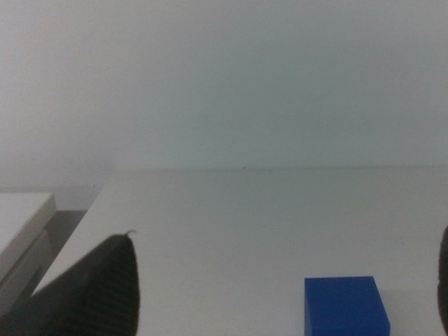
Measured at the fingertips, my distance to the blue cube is 23.8 cm.
